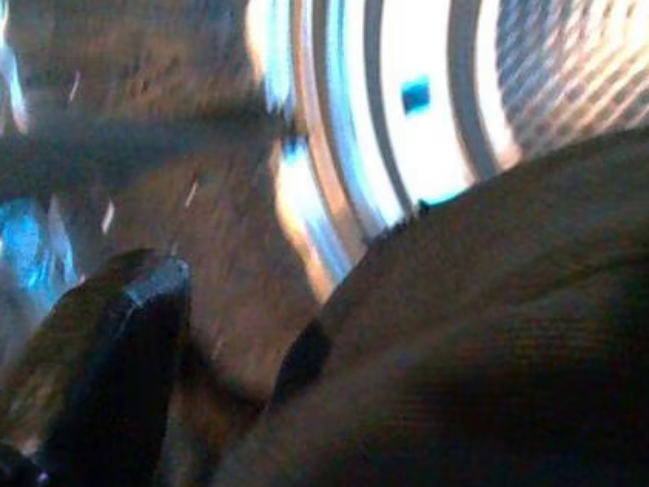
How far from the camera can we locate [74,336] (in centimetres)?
6.6

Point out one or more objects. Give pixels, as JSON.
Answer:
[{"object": "dark knit garment", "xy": [540, 401]}]

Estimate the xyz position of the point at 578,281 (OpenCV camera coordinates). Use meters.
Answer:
(0.029, 0.004, 0.070)

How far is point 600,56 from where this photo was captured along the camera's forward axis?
42.6 centimetres

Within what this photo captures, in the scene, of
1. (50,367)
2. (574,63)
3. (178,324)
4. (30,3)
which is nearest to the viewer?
(50,367)

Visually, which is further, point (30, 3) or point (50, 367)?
point (30, 3)

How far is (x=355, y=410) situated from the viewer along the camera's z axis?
0.223 feet

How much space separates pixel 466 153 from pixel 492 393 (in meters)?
0.43

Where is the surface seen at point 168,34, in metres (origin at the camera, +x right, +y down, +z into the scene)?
(-0.098, -0.131, 0.396)

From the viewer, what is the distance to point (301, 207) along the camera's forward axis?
1.560 feet

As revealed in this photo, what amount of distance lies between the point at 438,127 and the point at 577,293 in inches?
16.44

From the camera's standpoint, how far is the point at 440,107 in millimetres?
468

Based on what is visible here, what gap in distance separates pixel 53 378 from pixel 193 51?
1.248ft

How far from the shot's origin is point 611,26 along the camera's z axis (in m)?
0.42

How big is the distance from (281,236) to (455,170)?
0.463 feet

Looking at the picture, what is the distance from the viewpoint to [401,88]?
1.531 feet

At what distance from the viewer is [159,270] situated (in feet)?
0.28

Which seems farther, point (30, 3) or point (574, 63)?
point (574, 63)
